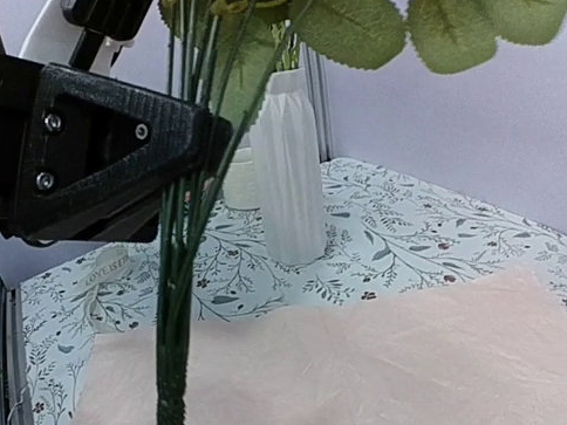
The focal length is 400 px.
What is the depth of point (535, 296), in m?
0.372
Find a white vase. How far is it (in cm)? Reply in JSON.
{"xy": [282, 135], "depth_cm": 42.0}
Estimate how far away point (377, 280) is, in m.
0.453
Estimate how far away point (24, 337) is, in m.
0.467
